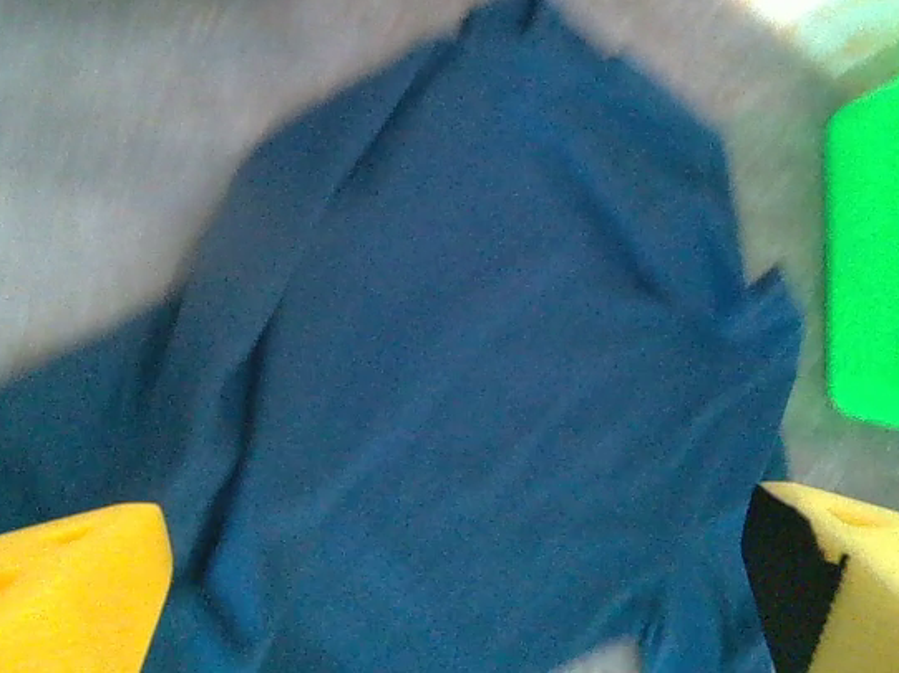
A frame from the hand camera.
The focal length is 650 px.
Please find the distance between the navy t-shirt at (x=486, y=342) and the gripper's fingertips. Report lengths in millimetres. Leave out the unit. 305
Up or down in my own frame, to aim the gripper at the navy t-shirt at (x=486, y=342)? down
